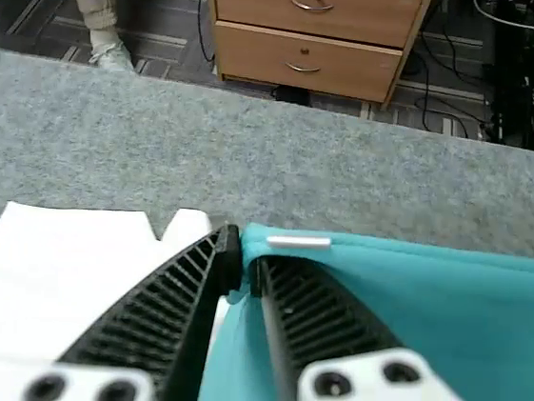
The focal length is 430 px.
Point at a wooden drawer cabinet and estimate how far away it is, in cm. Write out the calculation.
Location: (317, 21)
Edge pixels: (212, 24), (421, 24)
Span in the image = 421 - 212 = 209 px
Real span ≈ 54.3 cm
Depth = focal length * real span / span in the image = 430 * 54.3 / 209 = 111.7 cm
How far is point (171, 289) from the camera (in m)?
0.101
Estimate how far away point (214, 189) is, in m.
0.420
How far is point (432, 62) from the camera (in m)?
1.458
